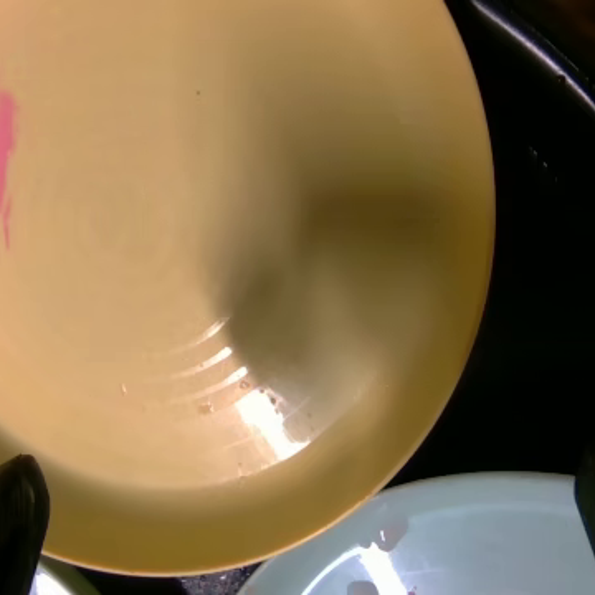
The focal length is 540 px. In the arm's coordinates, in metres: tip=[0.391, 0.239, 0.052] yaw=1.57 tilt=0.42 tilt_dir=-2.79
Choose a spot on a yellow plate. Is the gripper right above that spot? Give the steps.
Yellow plate: at (141, 200)
Where the gripper would land: (322, 421)
Offset right in the picture ≈ -0.051 m
Offset up in the picture ≈ 0.058 m
Picture right, in the arm's axes = (cos(yaw), sin(yaw)) = (cos(1.57), sin(1.57)) = (0.001, 1.000)
Picture up, in the arm's axes = (-sin(yaw), cos(yaw)) = (-1.000, 0.001)
Move = offset right * picture right + offset up * picture up = -0.051 * (0.001, 1.000) + 0.058 * (-1.000, 0.001) = (-0.058, -0.051) m
Goal = tip + move = (0.391, 0.239) + (-0.058, -0.051) = (0.333, 0.188) m
Distance to move = sqrt((-0.058)^2 + (-0.051)^2) = 0.077 m
Lined up (within 0.02 m)? 0.077 >= 0.02, so no
